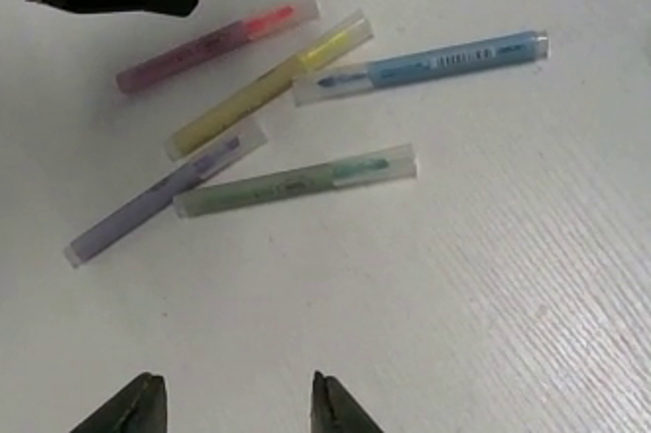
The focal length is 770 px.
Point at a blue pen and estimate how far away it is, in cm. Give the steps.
Position in the image: (530, 46)
Opposite edges: (293, 91), (548, 43)
Size in the image = sqrt((548 - 293)**2 + (91 - 43)**2) = 259 px
Actual size ~ 12.0 cm
Distance from the camera = focal length * actual size / size in the image = 770 * 12.0 / 259 = 35.7 cm
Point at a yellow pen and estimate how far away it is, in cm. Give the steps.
Position in the image: (355, 30)
Opposite edges: (168, 150), (369, 22)
Size in the image = sqrt((369 - 168)**2 + (150 - 22)**2) = 238 px
Actual size ~ 11.8 cm
Distance from the camera = focal length * actual size / size in the image = 770 * 11.8 / 238 = 38.2 cm
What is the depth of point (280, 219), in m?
0.369
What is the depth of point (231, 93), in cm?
39.9
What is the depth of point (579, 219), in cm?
32.3
